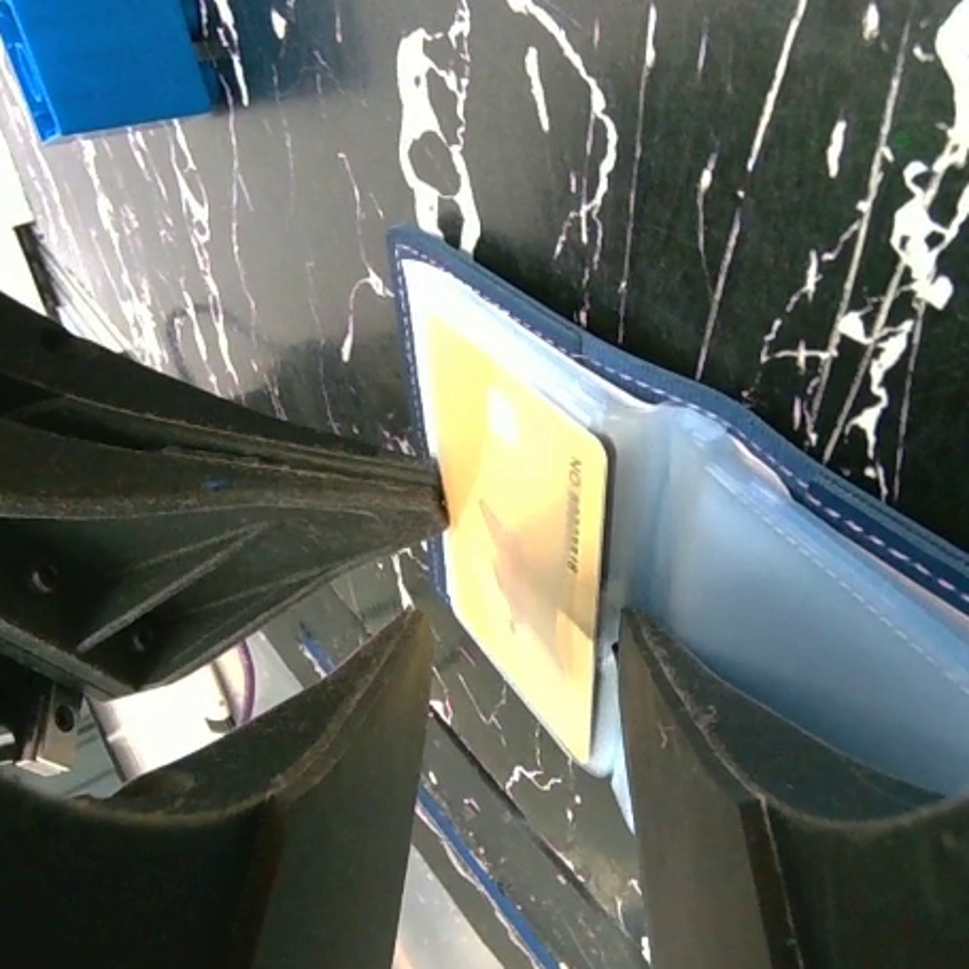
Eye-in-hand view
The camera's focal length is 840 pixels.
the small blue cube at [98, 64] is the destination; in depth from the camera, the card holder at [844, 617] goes farther
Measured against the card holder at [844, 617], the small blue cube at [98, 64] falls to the left in the image.
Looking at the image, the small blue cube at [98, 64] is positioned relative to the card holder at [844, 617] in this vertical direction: up.
